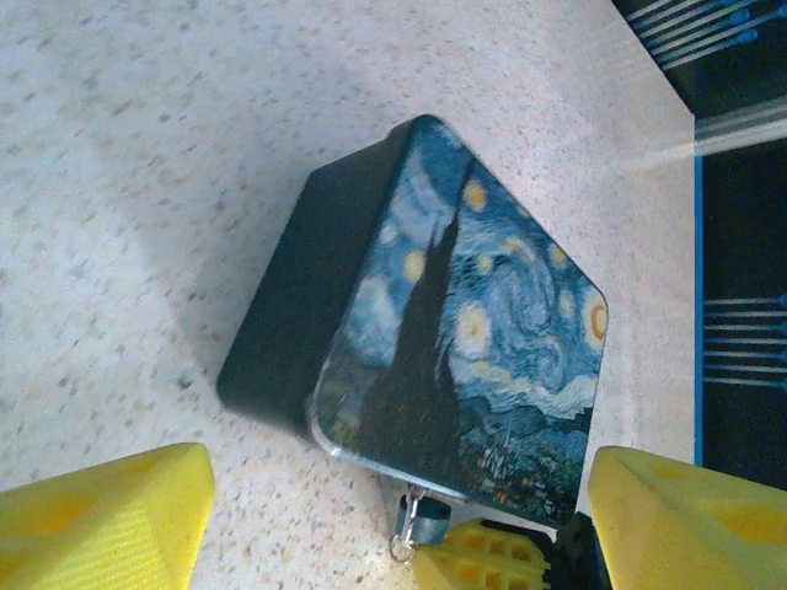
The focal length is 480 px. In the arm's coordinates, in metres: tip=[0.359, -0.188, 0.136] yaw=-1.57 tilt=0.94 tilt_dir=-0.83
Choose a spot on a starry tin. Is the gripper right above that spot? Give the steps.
Starry tin: pixel (422, 332)
Where the gripper would land: (169, 407)
Gap right in the picture ≈ 0.059 m
Gap up in the picture ≈ 0.029 m
Picture right, in the arm's axes = (cos(yaw), sin(yaw)) = (cos(-1.57), sin(-1.57)) = (0.001, -1.000)
Picture up, in the arm's axes = (-sin(yaw), cos(yaw)) = (1.000, 0.001)
Move = gap right × picture right + gap up × picture up = 0.059 × (0.001, -1.000) + 0.029 × (1.000, 0.001) = (0.029, -0.059) m
Goal = tip + move = (0.359, -0.188) + (0.029, -0.059) = (0.388, -0.247) m
Length of the move = √(0.029² + (-0.059)²) = 0.066 m
Lined up (within 0.02 m)? 0.066 ≥ 0.02, so no
